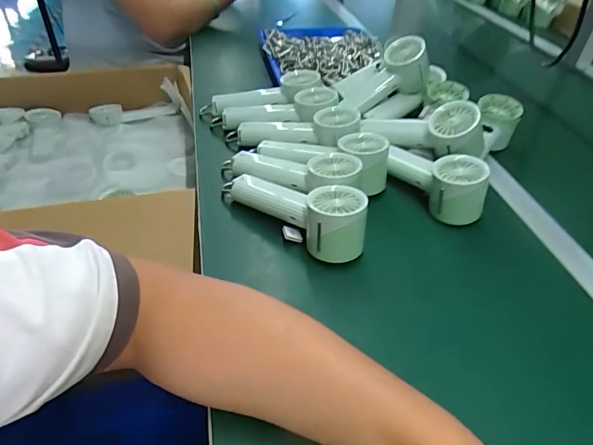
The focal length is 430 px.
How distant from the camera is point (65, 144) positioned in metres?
0.826

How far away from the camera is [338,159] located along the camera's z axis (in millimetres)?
513

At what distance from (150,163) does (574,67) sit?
941 mm

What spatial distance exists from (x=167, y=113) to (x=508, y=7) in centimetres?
103.3

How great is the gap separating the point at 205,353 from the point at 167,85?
72.5 centimetres

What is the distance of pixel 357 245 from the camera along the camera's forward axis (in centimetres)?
45.1

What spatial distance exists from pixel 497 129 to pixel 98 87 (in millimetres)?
815

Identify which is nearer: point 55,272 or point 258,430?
point 55,272

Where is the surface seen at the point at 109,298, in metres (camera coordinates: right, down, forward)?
(-0.130, 0.052, 0.298)

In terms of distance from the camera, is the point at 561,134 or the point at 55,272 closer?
the point at 55,272

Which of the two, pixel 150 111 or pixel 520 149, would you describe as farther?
pixel 520 149

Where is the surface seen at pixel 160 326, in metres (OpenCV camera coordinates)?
(-0.092, 0.071, 0.292)

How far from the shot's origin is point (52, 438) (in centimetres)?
81.1

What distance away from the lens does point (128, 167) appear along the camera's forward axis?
837 mm

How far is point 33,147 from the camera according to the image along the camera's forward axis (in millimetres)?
825

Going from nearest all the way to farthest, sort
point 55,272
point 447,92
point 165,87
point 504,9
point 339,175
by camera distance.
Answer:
point 55,272
point 339,175
point 447,92
point 165,87
point 504,9

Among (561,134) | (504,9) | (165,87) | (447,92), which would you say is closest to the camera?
(447,92)

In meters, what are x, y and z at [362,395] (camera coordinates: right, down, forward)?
(0.042, 0.110, 0.275)

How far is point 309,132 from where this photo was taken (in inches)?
23.53

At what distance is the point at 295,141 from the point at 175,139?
14.44 inches

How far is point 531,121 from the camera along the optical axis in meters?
1.100

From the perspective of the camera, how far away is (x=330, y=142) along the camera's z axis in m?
0.575

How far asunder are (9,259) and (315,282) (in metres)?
0.293
